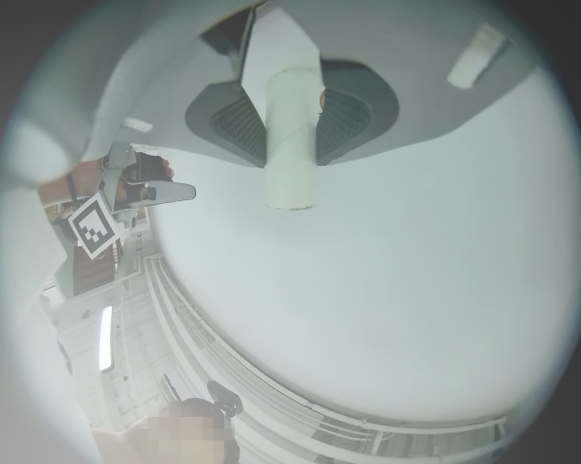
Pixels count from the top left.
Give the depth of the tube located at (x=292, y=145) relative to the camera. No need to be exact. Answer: 10 cm.
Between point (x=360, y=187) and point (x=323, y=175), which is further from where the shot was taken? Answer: Point (x=323, y=175).
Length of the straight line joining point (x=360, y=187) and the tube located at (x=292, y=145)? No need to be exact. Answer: 20 cm.
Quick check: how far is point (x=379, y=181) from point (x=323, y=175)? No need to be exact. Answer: 12 cm.
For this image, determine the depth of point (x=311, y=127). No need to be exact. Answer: 10 cm.
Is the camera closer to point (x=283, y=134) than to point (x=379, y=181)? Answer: Yep.
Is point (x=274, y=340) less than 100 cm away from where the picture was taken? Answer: Yep.
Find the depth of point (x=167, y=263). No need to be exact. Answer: 219 cm.
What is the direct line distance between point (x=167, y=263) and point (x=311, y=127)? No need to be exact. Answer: 331 cm.
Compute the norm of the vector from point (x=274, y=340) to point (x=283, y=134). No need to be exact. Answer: 79 cm.
